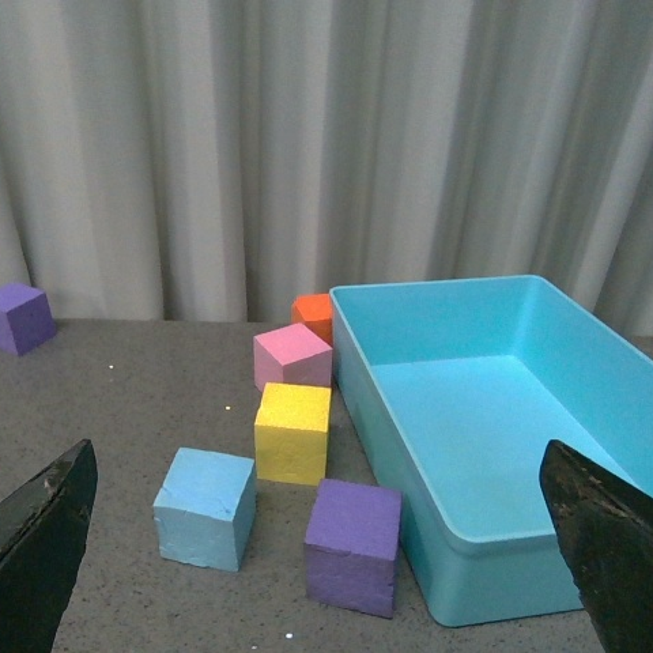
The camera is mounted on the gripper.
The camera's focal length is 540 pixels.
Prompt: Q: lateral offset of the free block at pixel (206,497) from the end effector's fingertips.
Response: Left: 4.9 cm

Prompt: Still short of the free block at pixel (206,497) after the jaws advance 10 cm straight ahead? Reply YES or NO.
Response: YES

